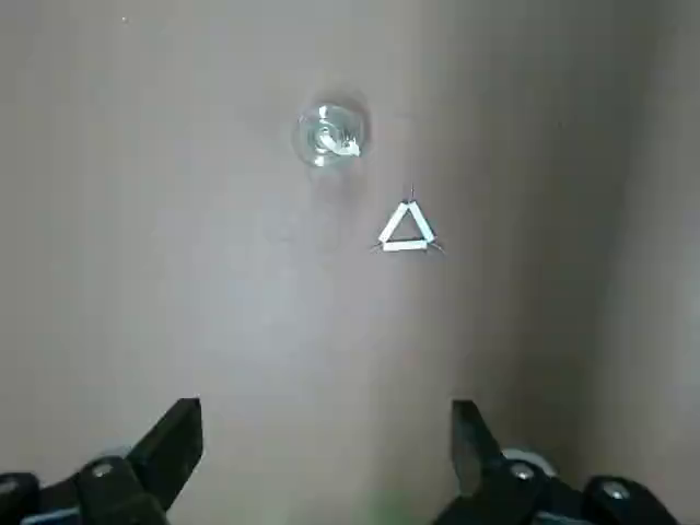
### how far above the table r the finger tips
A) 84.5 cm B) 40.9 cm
B

